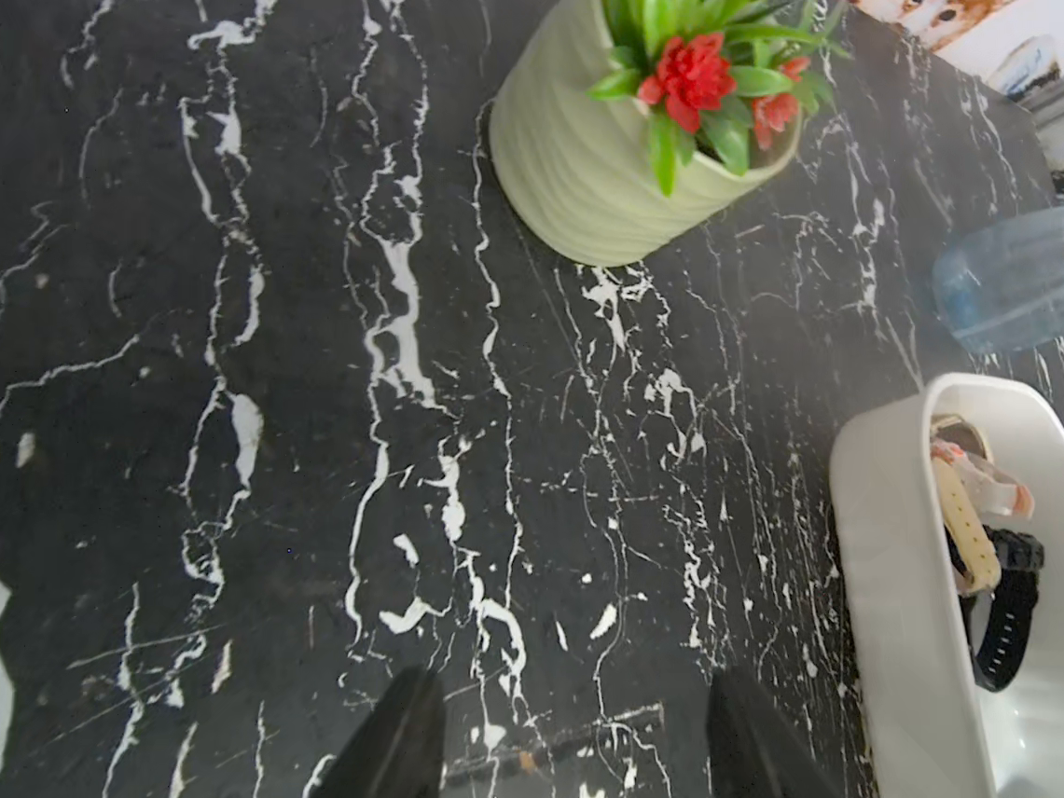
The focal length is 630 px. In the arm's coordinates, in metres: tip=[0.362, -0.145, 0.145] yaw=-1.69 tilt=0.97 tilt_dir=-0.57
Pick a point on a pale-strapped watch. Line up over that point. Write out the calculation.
Pale-strapped watch: at (964, 506)
Where the gripper would land: (361, 649)
Gap right in the image ≈ 0.264 m
Gap up in the image ≈ 0.053 m
Image right, in the arm's axes = (cos(yaw), sin(yaw)) = (cos(-1.69), sin(-1.69)) = (-0.119, -0.993)
Image up, in the arm's axes = (-sin(yaw), cos(yaw)) = (0.993, -0.119)
Move = gap right · image right + gap up · image up = 0.264 · (-0.119, -0.993) + 0.053 · (0.993, -0.119) = (0.021, -0.268) m
Target = tip + move = (0.362, -0.145) + (0.021, -0.268) = (0.383, -0.413) m
Length of the move = √(0.021² + (-0.268)²) = 0.269 m
Lined up to begin with (within 0.02 m)? 0.269 ≥ 0.02, so no
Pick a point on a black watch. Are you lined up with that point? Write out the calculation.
Black watch: at (1010, 605)
Where the gripper would land: (361, 649)
Gap right in the image ≈ 0.359 m
Gap up in the image ≈ 0.010 m
Image right, in the arm's axes = (cos(yaw), sin(yaw)) = (cos(-1.69), sin(-1.69)) = (-0.119, -0.993)
Image up, in the arm's axes = (-sin(yaw), cos(yaw)) = (0.993, -0.119)
Move = gap right · image right + gap up · image up = 0.359 · (-0.119, -0.993) + 0.010 · (0.993, -0.119) = (-0.033, -0.358) m
Target = tip + move = (0.362, -0.145) + (-0.033, -0.358) = (0.329, -0.503) m
Length of the move = √((-0.033)² + (-0.358)²) = 0.360 m
Lined up (within 0.02 m)? 0.360 ≥ 0.02, so no
